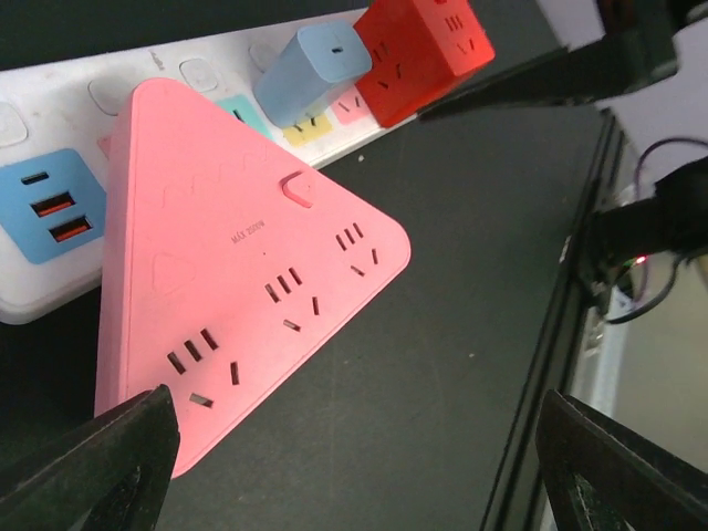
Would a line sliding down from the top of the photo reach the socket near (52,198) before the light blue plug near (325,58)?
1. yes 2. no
2. no

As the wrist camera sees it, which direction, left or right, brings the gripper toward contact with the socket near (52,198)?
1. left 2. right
1. left

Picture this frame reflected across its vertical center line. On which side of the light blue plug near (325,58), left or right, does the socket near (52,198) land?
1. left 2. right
2. right

